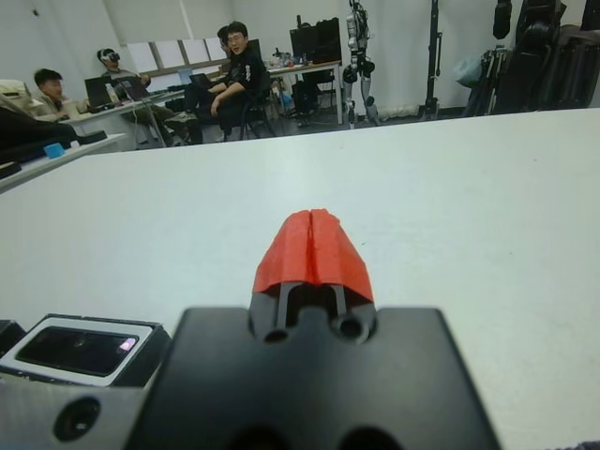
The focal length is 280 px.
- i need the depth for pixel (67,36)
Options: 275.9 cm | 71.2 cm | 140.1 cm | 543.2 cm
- 275.9 cm
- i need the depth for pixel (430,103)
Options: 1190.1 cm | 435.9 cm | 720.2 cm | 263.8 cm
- 263.8 cm
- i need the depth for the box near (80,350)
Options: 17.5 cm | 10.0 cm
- 17.5 cm
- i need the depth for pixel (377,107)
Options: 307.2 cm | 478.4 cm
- 307.2 cm
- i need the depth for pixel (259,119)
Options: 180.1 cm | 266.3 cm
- 266.3 cm
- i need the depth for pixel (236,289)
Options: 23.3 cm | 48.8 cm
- 23.3 cm
